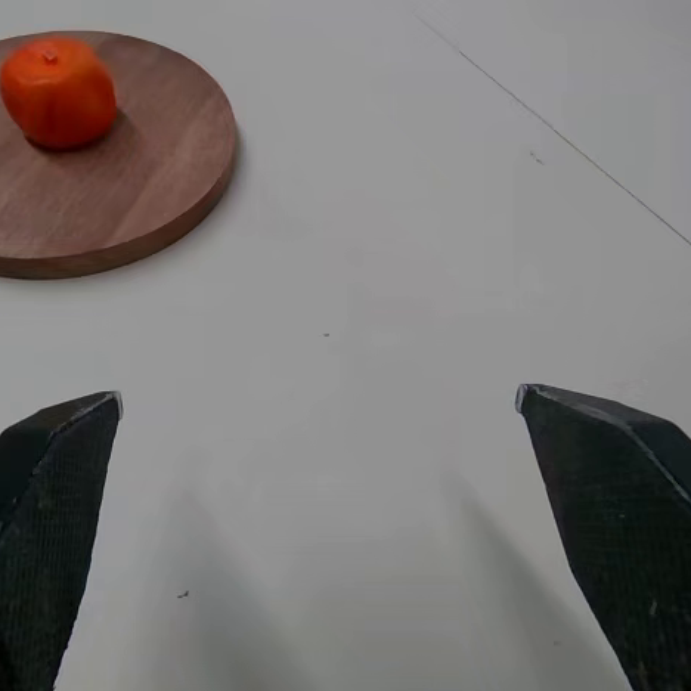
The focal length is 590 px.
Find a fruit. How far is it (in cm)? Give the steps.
Pixel: (58, 92)
Opposite edges: (12, 117), (107, 70)
Apparent span = sqrt((107 - 12)^2 + (117 - 70)^2) = 106 px
Actual span ≈ 3.9 cm
Depth = focal length * actual span / apparent span = 590 * 3.9 / 106 = 21.7 cm
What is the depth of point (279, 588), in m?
0.14
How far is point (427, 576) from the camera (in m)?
0.14
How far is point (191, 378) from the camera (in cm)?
18.4
